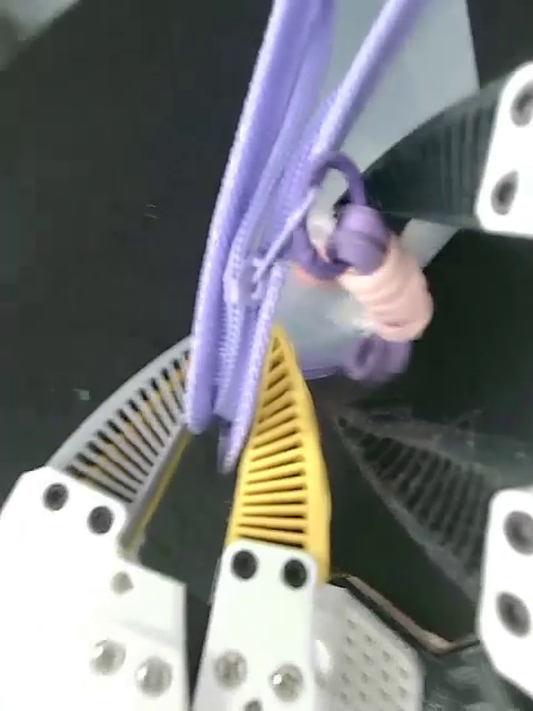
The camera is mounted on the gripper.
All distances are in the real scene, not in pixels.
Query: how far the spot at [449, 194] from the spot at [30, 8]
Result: About 21.5 inches, straight-line.
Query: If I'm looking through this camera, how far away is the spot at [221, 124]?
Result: Close to 13.5 inches.
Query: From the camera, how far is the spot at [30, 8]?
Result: Somewhere near 18.6 inches.
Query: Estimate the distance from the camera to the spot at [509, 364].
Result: It's roughly 10.4 inches from the lens.
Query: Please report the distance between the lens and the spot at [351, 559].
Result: It's about 10.9 inches away.
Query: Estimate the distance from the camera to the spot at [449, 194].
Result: The depth is 3.7 inches.
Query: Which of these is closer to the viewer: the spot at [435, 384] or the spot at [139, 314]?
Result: The spot at [435, 384], I think.
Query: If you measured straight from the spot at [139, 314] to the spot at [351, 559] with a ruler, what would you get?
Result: 8.0 inches or so.
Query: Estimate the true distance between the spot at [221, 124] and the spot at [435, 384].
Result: The distance is about 8.7 inches.
